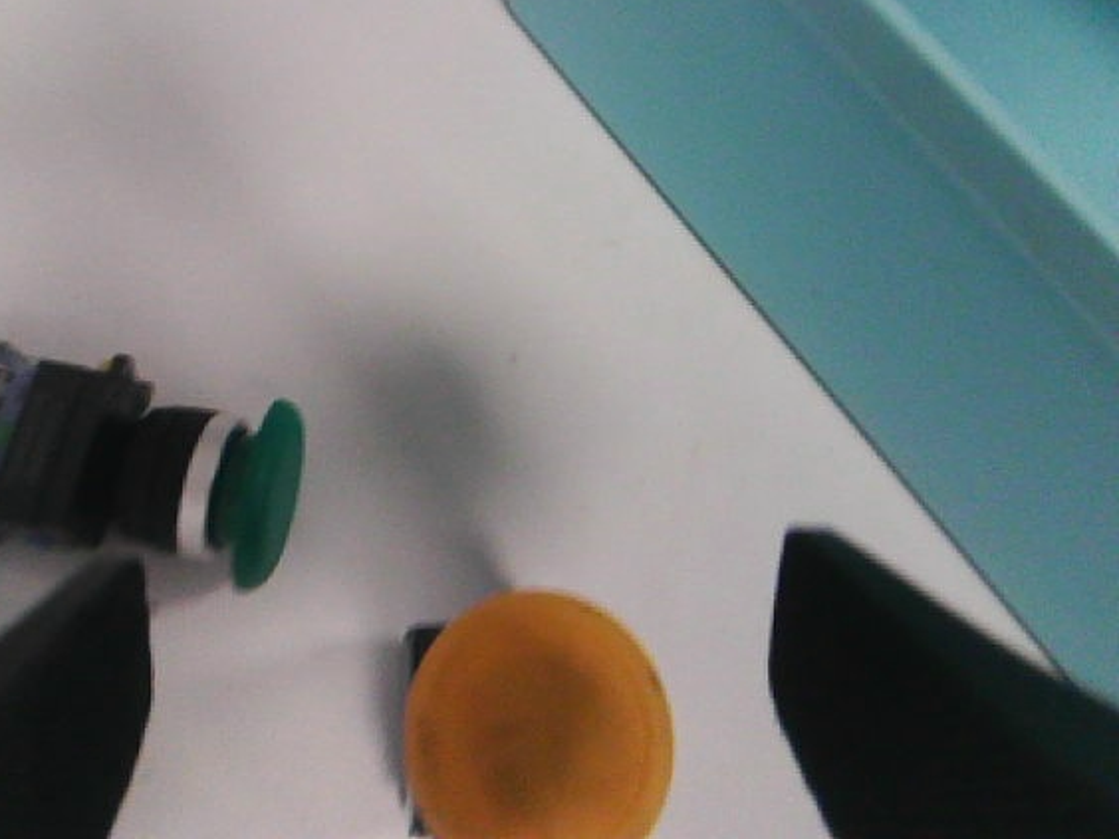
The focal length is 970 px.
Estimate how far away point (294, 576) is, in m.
0.215
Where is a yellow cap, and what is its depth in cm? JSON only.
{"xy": [538, 734], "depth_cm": 13.5}
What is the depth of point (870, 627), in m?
0.091
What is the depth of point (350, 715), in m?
0.207
